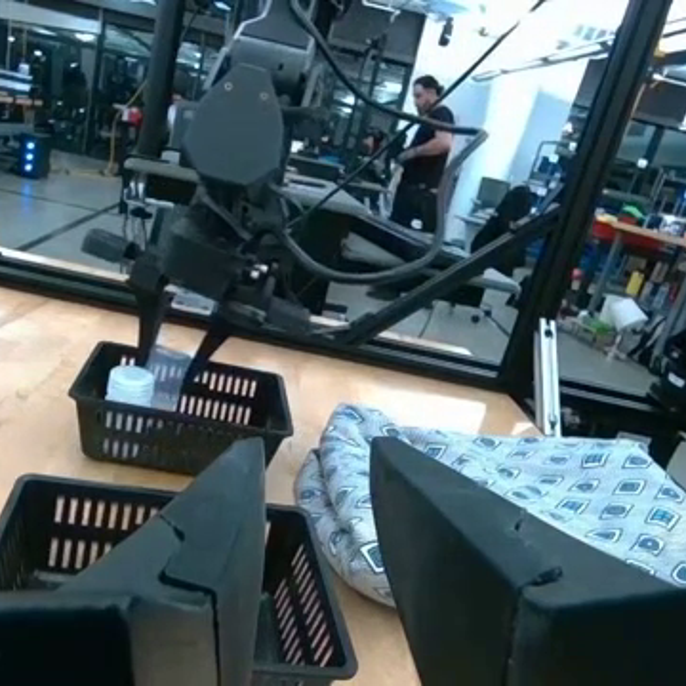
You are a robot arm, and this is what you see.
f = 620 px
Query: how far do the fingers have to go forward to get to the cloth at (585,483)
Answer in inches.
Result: The along-axis distance from the fingertips to the cloth at (585,483) works out to 12.5 in.
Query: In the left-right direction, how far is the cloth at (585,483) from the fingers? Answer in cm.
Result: The left/right gap between the gripper fingers and the cloth at (585,483) measures 24.0 cm right.
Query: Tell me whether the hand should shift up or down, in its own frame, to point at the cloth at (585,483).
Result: To aim directly at the cloth at (585,483), the end effector must shift, in its own frame, down.
